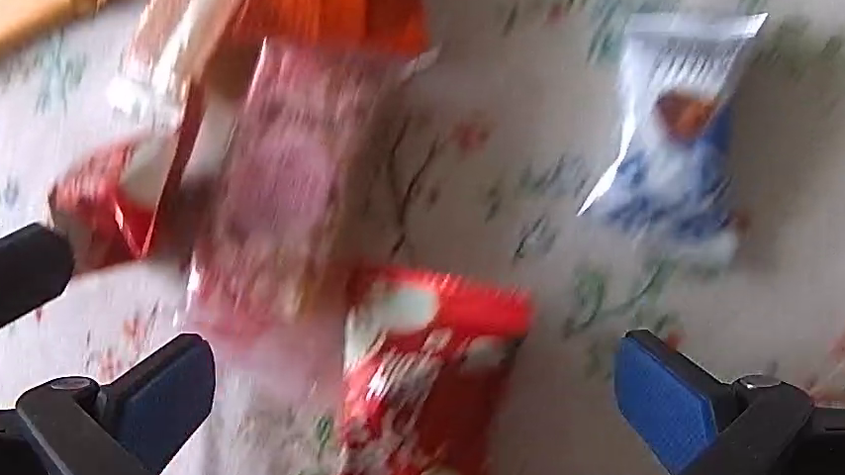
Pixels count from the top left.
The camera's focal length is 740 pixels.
Can you estimate how long the pink packet at [268, 243] is (cm)? Answer: 7.1 centimetres.
Would you say the red packet at [427, 341] or the pink packet at [268, 243] is farther from the camera? Answer: The pink packet.
distance from the pink packet at [268, 243] to the blue-white packet at [681, 65] (cm)? Answer: 10.9 centimetres.
